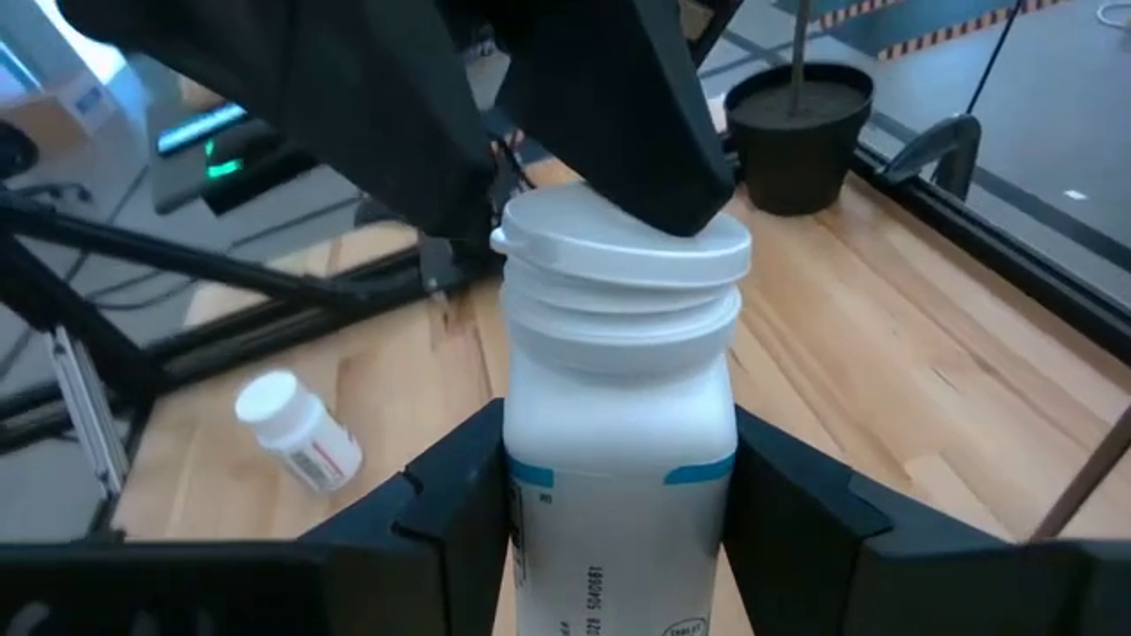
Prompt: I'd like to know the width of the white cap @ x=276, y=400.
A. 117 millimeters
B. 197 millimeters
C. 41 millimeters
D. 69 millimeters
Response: C. 41 millimeters

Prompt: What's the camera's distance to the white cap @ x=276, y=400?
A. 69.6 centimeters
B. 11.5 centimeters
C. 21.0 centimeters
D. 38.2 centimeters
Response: D. 38.2 centimeters

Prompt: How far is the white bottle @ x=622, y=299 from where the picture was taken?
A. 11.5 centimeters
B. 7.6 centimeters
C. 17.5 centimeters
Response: B. 7.6 centimeters

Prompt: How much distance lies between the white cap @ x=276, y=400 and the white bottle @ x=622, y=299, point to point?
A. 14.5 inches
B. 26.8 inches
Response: A. 14.5 inches

